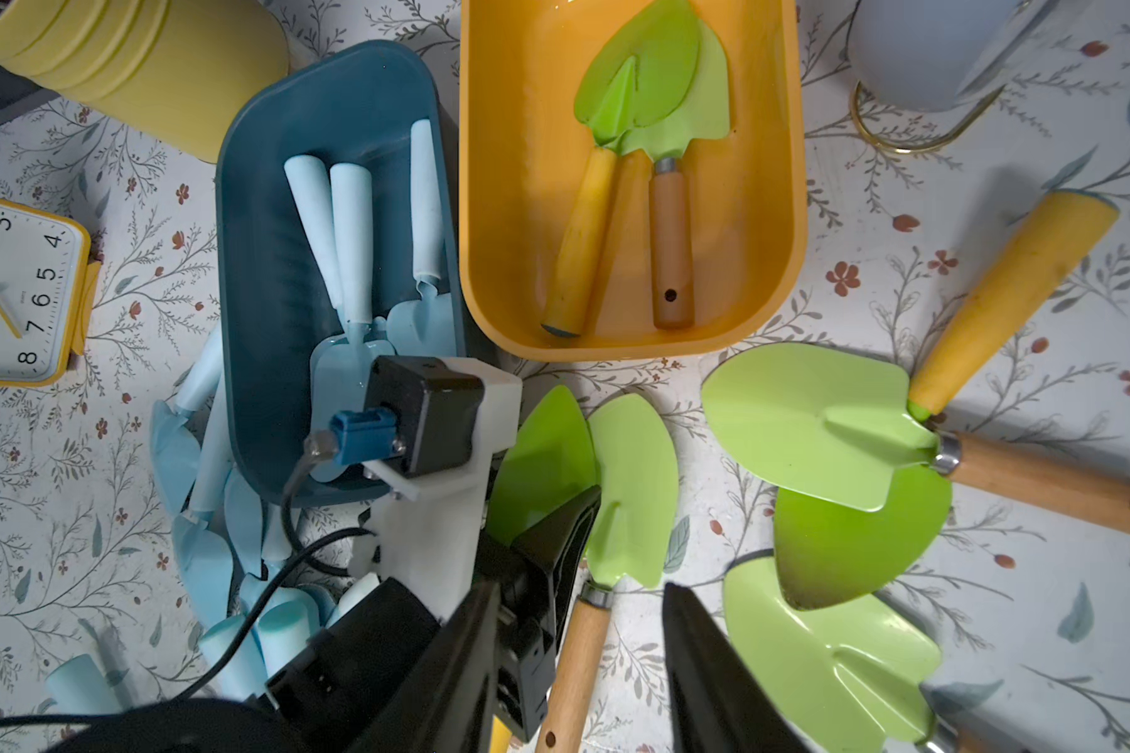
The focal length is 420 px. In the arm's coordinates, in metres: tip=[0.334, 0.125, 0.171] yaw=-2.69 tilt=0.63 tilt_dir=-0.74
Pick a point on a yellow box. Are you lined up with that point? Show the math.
Yellow box: at (794, 247)
Going straight down, the gripper lands at: (658, 498)
Error right in the image ≈ 0.065 m
Error up in the image ≈ 0.109 m
Image right, in the arm's axes = (cos(yaw), sin(yaw)) = (cos(-2.69), sin(-2.69)) = (-0.900, -0.436)
Image up, in the arm's axes = (-sin(yaw), cos(yaw)) = (0.436, -0.900)
Move = error right * image right + error up * image up = 0.065 * (-0.900, -0.436) + 0.109 * (0.436, -0.900) = (-0.011, -0.126) m
Target = tip + move = (0.334, 0.125) + (-0.011, -0.126) = (0.323, -0.001) m
Distance to move = sqrt((-0.011)^2 + (-0.126)^2) = 0.126 m
Lined up (within 0.02 m)? 0.126 >= 0.02, so no
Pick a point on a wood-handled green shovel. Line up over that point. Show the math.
Wood-handled green shovel: at (635, 481)
Going straight down, the gripper lands at: (658, 498)
Error right in the image ≈ -0.013 m
Error up in the image ≈ 0.008 m
Image right, in the arm's axes = (cos(yaw), sin(yaw)) = (cos(-2.69), sin(-2.69)) = (-0.900, -0.436)
Image up, in the arm's axes = (-sin(yaw), cos(yaw)) = (0.436, -0.900)
Move = error right * image right + error up * image up = -0.013 * (-0.900, -0.436) + 0.008 * (0.436, -0.900) = (0.015, -0.002) m
Target = tip + move = (0.334, 0.125) + (0.015, -0.002) = (0.349, 0.123) m
Distance to move = sqrt(0.015^2 + (-0.002)^2) = 0.015 m
Lined up already (within 0.02 m)? 0.015 < 0.02, so yes
